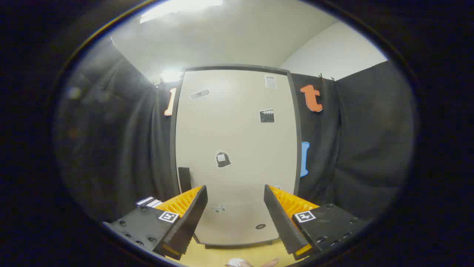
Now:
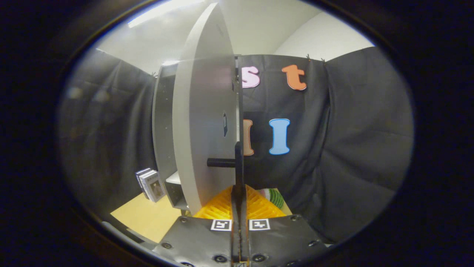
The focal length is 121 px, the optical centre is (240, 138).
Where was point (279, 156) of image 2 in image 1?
[301, 178]
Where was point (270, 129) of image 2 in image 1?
hidden
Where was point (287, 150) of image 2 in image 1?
[306, 172]
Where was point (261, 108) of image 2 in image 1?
hidden
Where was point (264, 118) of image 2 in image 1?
hidden
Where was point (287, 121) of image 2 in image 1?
[307, 144]
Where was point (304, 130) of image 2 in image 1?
[320, 151]
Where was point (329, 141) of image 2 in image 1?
[341, 160]
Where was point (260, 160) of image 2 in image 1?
hidden
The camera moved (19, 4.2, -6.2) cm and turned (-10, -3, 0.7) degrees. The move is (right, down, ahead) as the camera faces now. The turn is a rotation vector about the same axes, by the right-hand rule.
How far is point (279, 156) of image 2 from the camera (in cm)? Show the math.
Match in image 1: (301, 178)
Lens distortion: too large to triangulate
Depth ~ 92.0 cm
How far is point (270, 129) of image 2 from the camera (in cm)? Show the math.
Match in image 1: hidden, so can't triangulate
Depth ~ 89.1 cm
